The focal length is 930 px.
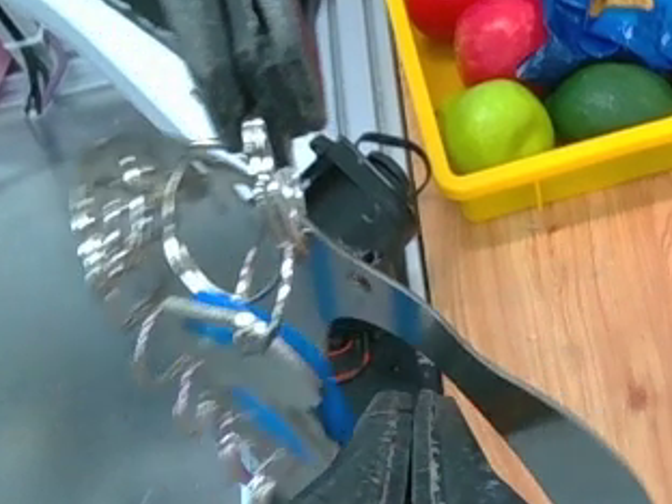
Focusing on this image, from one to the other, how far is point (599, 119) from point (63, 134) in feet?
1.412

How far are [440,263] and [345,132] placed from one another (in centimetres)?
13.5

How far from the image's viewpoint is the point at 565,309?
57.9 centimetres

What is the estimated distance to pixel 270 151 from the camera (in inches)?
4.46

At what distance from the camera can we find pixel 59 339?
2.184 feet

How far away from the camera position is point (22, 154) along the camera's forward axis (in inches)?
30.37

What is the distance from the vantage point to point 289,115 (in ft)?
0.366

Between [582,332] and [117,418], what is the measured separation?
0.308 meters

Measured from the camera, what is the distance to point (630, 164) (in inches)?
23.26

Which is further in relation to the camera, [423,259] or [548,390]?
[423,259]

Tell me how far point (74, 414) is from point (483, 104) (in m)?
0.339

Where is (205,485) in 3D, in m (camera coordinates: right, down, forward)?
(-0.080, 0.146, 0.577)

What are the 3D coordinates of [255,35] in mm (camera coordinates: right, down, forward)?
(-9, -25, 108)

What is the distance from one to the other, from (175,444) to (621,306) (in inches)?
11.71

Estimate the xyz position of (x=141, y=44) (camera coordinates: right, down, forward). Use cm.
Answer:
(-9.7, -10.4, 48.2)

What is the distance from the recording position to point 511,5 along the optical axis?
24.40 inches

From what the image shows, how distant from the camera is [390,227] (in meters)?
0.496

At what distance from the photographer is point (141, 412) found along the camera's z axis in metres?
0.617

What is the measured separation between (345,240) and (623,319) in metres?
0.195
